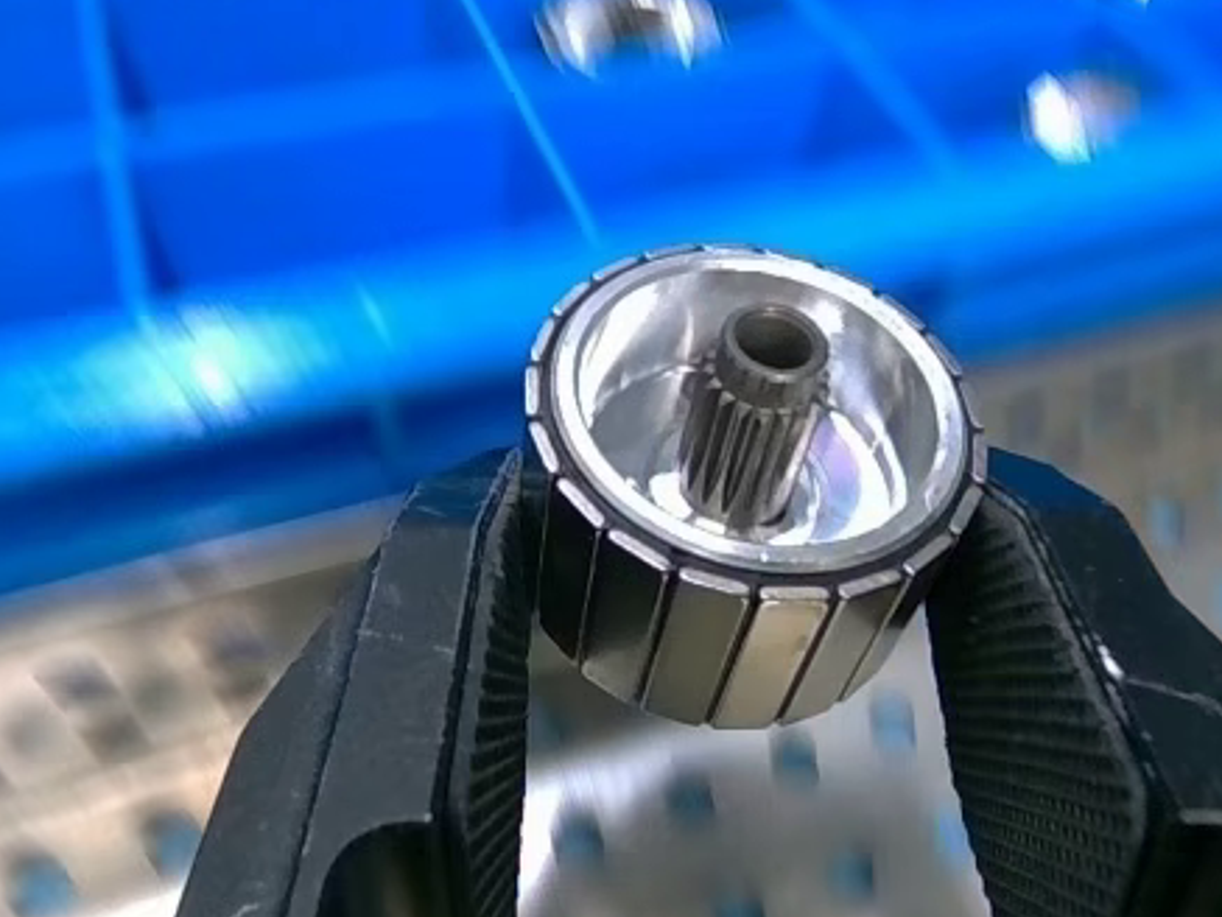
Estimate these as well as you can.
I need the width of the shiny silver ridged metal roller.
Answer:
Best guess: 3.3 cm.
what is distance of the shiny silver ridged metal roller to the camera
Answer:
It's roughly 8.2 cm from the lens.
